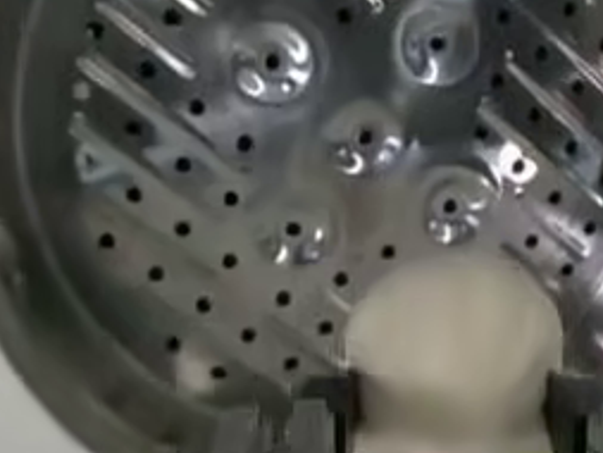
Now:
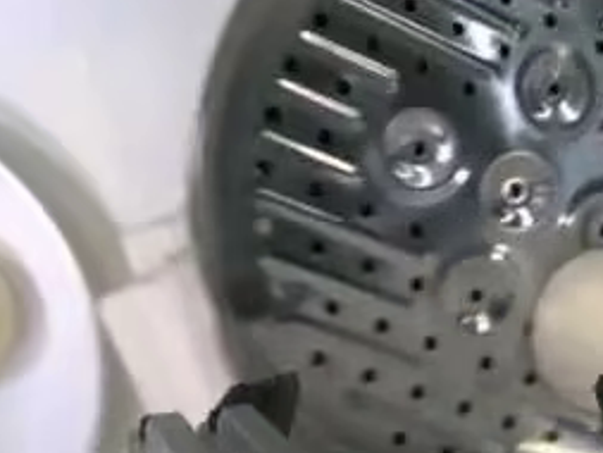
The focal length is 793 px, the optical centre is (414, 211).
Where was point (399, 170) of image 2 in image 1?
[243, 77]
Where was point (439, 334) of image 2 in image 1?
[242, 255]
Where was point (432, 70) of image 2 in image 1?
out of view
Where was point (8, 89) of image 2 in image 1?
out of view
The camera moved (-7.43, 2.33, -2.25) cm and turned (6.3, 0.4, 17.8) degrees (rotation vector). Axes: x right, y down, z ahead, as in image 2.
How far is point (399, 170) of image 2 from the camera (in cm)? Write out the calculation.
Match in image 1: (243, 77)
Lens distortion: small
Without the rotation = (243, 77) rotated by (-6.3, -0.4, -17.8) degrees = (220, 223)
Disparity in x = 220 - 399 = -179 px
Pixels from centre = 220 - 414 = -194 px
Depth = (focal length * move right - pixels from centre * move ahead) / disparity = (793 * (-7.43) - (-194) * (-2.25)) / (-179) = (-5891.99 - 436.5) / (-179) = -6328.49 / (-179) = 35.4 cm
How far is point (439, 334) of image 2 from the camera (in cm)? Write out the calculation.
Match in image 1: (242, 255)
Lens distortion: small
Without the rotation = (242, 255) rotated by (-6.3, -0.4, -17.8) degrees = (269, 395)
Disparity in x = 269 - 439 = -170 px
Pixels from centre = 269 - 414 = -145 px
Depth = (focal length * move right - pixels from centre * move ahead) / disparity = (793 * (-7.43) - (-145) * (-2.25)) / (-170) = (-5891.99 - 326.25) / (-170) = -6218.24 / (-170) = 36.6 cm
